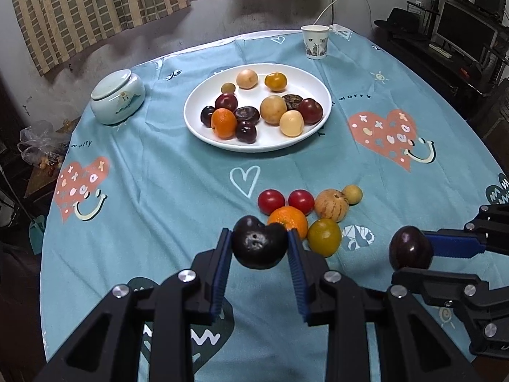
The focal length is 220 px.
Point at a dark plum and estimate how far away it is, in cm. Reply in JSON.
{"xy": [258, 246], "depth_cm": 11.1}
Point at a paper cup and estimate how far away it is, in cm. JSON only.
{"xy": [315, 41], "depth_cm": 46.2}
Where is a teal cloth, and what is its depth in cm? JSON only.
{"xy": [172, 179], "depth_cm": 31.2}
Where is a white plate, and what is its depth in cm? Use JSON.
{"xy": [201, 125], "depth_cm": 36.2}
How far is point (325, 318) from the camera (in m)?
0.065
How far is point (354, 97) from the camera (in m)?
0.398
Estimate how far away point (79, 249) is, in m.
0.245
